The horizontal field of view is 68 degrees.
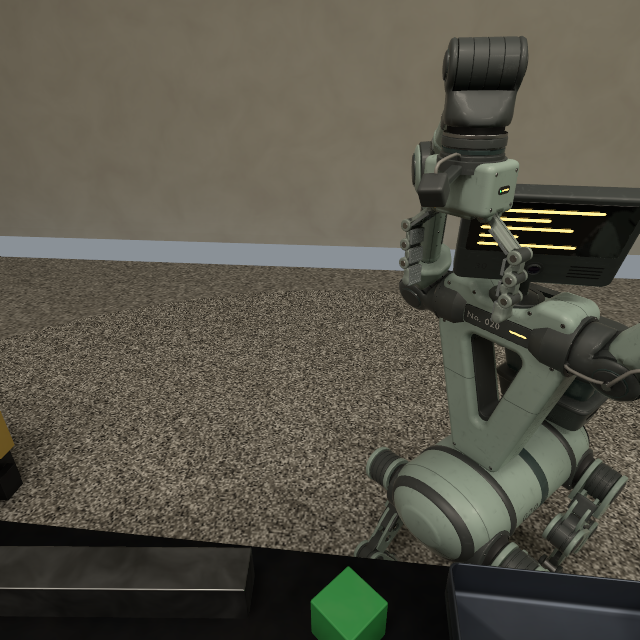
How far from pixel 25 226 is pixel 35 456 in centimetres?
318.3

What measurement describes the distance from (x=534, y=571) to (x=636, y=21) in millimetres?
3826

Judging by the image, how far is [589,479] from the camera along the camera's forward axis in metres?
1.162

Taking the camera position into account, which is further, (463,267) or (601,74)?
(601,74)

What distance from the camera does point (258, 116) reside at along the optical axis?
3600 mm

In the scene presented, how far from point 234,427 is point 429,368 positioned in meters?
1.007

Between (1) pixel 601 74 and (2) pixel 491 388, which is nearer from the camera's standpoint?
(2) pixel 491 388

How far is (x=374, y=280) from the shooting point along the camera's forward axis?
3.357m

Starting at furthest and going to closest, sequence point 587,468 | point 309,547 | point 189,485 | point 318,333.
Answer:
point 318,333 → point 189,485 → point 309,547 → point 587,468

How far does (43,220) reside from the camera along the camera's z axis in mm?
4228

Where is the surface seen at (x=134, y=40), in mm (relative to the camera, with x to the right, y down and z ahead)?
(-1355, -2042, 3457)

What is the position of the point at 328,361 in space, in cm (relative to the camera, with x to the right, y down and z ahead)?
(4.4, 21.4, 244.0)

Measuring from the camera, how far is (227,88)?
3.534 meters

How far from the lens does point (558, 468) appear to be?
1123mm

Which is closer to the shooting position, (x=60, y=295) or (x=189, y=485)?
(x=189, y=485)

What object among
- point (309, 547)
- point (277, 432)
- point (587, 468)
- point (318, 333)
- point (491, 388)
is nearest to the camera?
point (491, 388)

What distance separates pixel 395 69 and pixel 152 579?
3576mm

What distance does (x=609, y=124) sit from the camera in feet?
10.973

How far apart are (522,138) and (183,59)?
255.0 cm

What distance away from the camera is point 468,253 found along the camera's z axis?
803mm

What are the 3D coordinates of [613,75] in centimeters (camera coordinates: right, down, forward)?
(198.8, -165.6, 320.5)

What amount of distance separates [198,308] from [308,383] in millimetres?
1084

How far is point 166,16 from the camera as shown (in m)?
3.360
